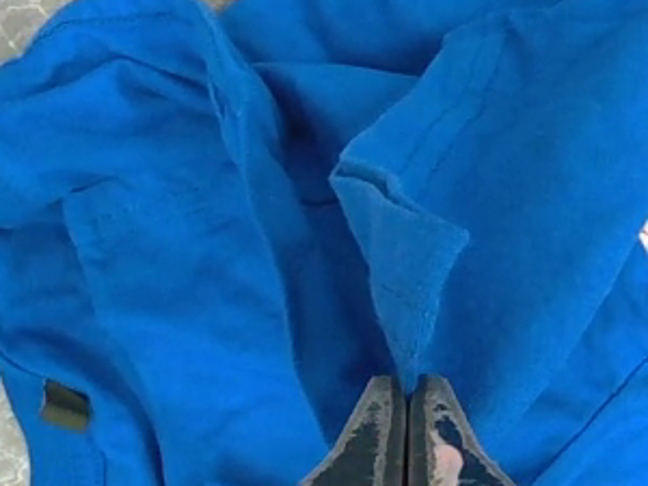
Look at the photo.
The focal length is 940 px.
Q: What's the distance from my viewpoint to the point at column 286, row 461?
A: about 304 mm
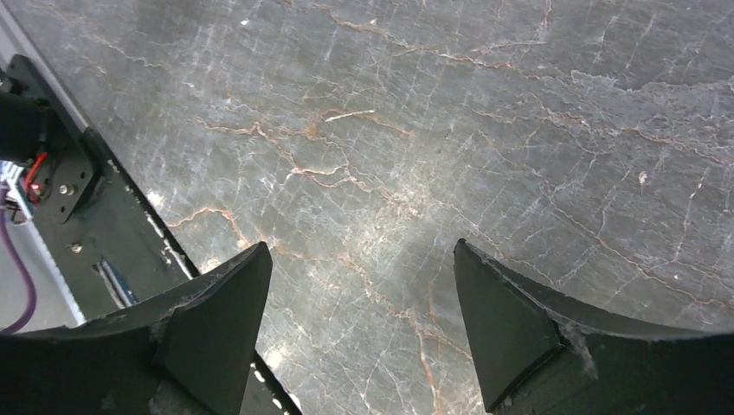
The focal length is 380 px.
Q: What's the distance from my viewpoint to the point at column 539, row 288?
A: about 97 mm
